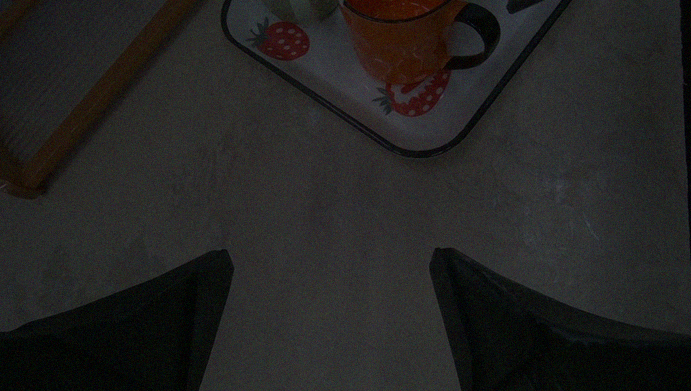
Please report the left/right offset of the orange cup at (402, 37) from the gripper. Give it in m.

right 0.043

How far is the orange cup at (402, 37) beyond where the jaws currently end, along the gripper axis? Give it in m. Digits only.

0.154

